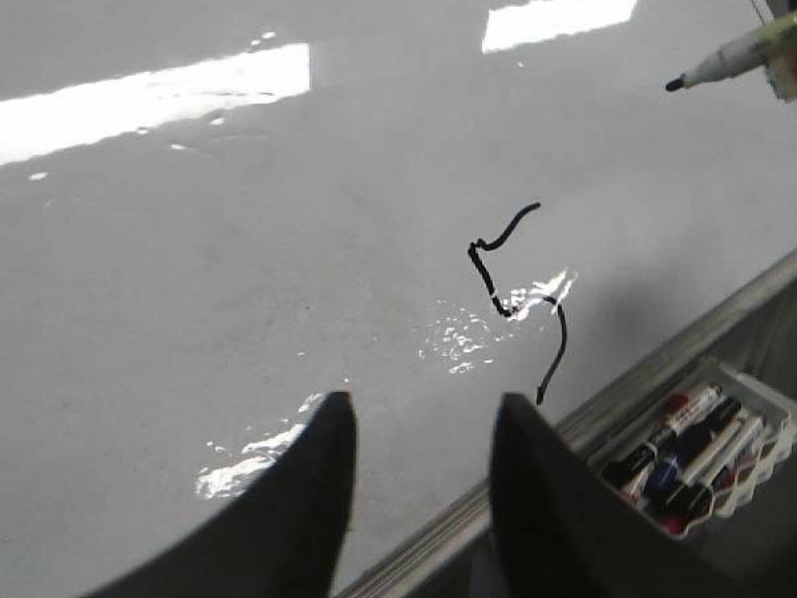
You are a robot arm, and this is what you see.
Q: How much space is there between your fingertips and the glossy white whiteboard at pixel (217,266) in centimeters? Round it.
A: approx. 18 centimeters
